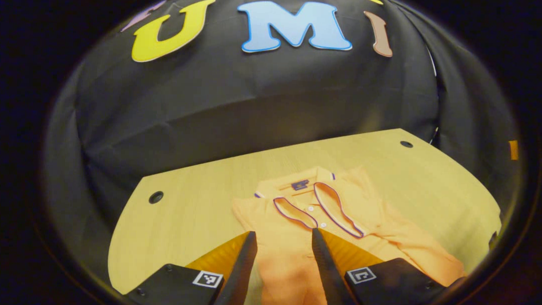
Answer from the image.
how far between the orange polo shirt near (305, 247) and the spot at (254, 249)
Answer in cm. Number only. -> 13.1
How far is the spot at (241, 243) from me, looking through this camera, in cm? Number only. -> 11.2
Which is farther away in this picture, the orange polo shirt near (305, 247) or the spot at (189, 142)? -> spot at (189, 142)
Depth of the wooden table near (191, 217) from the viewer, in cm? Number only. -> 31.5
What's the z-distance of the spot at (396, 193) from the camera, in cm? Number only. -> 27.8
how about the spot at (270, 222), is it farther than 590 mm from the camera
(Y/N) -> N
